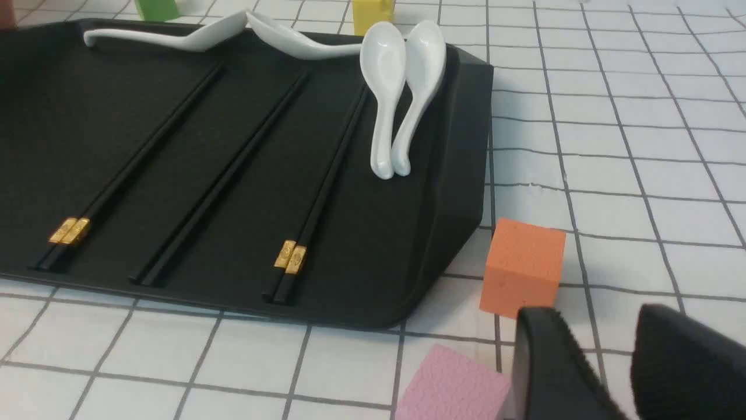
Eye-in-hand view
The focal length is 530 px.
A ruler laid along the orange cube would read about 4.8 centimeters.
Along the camera's viewing axis, the orange cube is 25.3 centimeters out.
The span of the orange cube from edge to edge is 3.5 centimeters.
